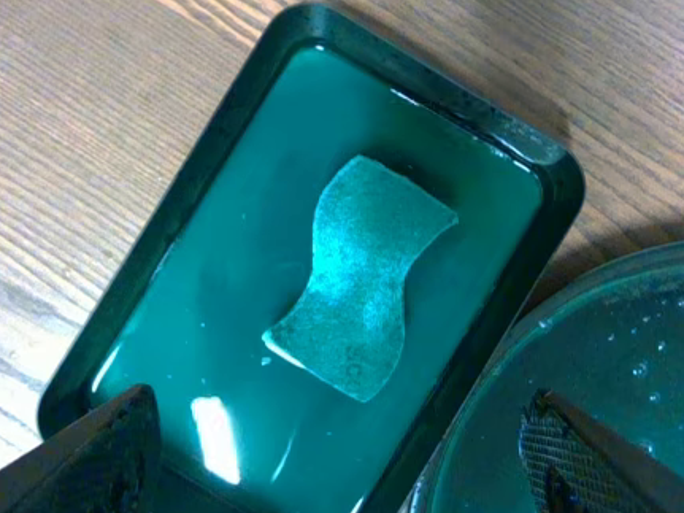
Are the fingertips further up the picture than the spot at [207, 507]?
yes
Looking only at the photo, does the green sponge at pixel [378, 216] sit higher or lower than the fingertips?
higher
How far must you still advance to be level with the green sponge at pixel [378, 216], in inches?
7.2
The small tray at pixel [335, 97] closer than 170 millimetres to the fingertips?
no
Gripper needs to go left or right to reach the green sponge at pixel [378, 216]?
right
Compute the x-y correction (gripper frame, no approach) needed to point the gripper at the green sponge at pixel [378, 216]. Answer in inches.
right 0.8 and down 1.7
